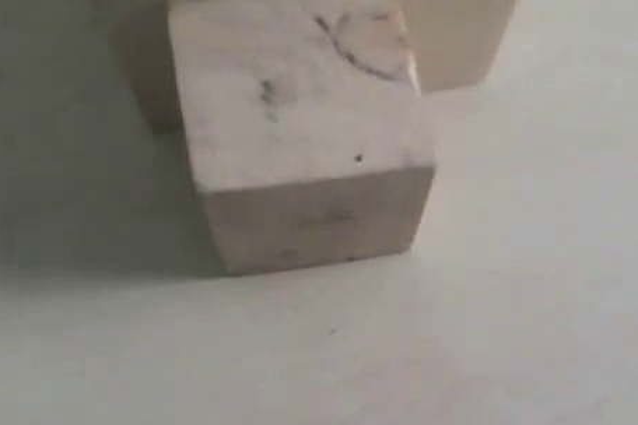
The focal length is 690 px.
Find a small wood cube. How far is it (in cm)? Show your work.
Pixel: (300, 133)
Endpoints: (186, 144), (426, 107)
Apparent size = √((426 − 186)² + (144 − 107)²) = 243 px
Physical size ≈ 4.0 cm
Depth = focal length × physical size ÷ apparent size = 690 × 4.0 ÷ 243 = 11.4 cm
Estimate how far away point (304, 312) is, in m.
0.143
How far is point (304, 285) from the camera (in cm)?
14.4
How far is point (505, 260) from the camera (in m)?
0.150
